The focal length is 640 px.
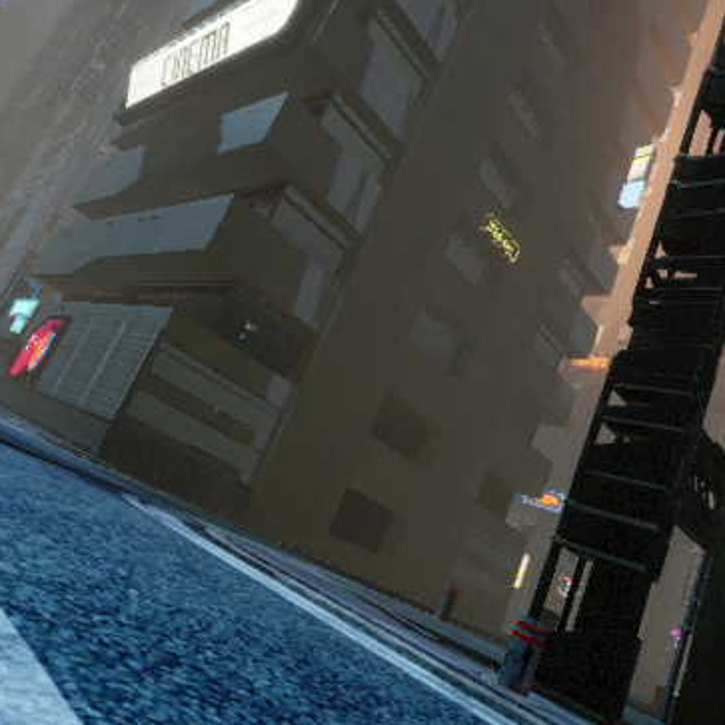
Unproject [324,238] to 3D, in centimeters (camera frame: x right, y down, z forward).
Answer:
(-106, -330, 1690)

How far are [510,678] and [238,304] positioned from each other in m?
11.6

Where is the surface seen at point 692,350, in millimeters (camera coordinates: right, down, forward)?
(3554, -138, 7261)

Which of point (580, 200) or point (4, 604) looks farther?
point (580, 200)

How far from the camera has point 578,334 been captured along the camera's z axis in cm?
2585

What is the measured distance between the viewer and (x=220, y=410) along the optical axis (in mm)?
14613

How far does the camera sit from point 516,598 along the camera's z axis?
3486 centimetres

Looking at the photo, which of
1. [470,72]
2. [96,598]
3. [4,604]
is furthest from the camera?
[470,72]

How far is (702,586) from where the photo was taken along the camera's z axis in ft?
33.7

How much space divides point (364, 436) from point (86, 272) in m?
9.87

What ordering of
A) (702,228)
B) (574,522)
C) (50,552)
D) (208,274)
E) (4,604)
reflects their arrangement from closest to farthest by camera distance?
(4,604) → (50,552) → (574,522) → (702,228) → (208,274)

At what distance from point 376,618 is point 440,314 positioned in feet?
49.0

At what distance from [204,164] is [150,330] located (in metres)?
5.73

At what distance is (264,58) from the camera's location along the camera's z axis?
16.7 metres

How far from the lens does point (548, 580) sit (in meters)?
6.96

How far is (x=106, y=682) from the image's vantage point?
1509 millimetres

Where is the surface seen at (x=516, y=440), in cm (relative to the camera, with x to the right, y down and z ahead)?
(541, 276, 2341)

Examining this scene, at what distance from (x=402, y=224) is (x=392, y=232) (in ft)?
1.56

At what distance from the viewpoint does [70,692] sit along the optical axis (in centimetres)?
136

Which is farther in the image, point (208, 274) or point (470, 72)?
point (470, 72)

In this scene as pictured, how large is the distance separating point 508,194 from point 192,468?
14.9m

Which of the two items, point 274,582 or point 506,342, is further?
point 506,342

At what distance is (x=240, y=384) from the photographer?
1490 cm
